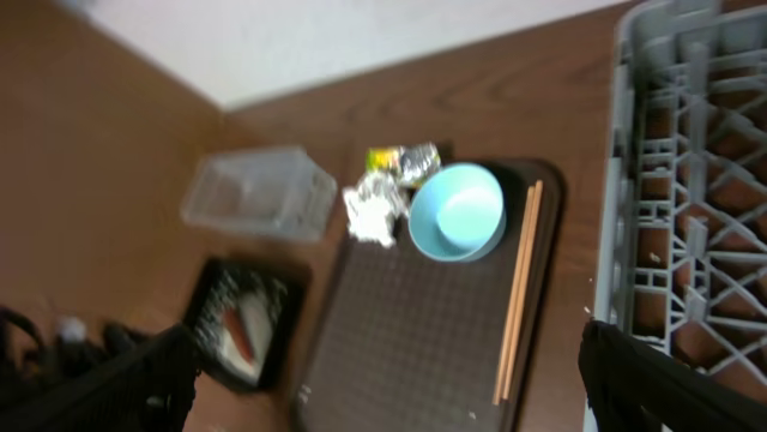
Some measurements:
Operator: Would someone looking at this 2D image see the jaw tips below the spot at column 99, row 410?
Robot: no
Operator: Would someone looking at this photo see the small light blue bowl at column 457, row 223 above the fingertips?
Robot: yes
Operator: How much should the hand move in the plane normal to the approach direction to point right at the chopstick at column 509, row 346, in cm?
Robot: right: 13 and down: 22
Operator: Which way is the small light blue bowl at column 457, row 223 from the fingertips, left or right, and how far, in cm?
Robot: right: 10
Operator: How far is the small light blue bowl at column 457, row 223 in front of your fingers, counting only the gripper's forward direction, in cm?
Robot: 37
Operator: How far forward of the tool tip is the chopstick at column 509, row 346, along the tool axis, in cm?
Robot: 24
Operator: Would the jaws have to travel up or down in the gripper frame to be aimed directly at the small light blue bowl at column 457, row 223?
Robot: down
